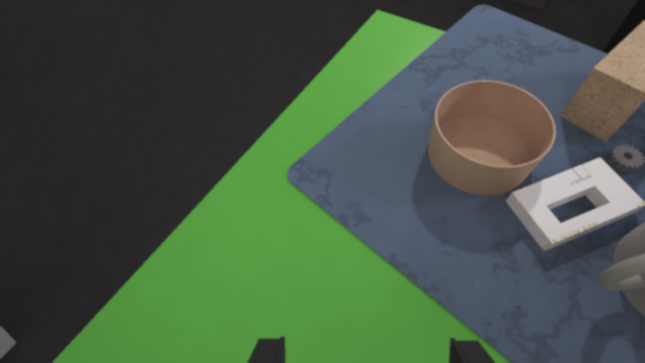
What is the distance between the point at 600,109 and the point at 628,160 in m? 0.050 metres.
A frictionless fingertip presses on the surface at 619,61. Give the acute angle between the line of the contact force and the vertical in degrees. 0°.
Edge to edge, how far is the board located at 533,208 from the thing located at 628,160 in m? 0.012 metres.
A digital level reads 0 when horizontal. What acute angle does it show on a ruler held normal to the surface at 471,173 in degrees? 3°.
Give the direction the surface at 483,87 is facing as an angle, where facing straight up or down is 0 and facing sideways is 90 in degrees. 88°.
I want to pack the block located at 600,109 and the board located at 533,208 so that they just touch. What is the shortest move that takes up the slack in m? 0.036 metres.
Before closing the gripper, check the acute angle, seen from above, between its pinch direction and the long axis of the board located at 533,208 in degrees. 22°.
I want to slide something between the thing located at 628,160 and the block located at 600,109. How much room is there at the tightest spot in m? 0.012 metres.
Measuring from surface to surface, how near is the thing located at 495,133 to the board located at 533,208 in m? 0.006 metres.
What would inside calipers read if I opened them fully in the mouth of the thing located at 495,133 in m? 0.091 metres.
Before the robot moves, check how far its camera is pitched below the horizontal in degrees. 57°.
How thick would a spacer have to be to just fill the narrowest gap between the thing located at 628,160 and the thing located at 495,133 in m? 0.062 metres.
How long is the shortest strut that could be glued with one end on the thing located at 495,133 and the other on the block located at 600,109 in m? 0.050 metres.
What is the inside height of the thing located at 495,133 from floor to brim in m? 0.042 metres.
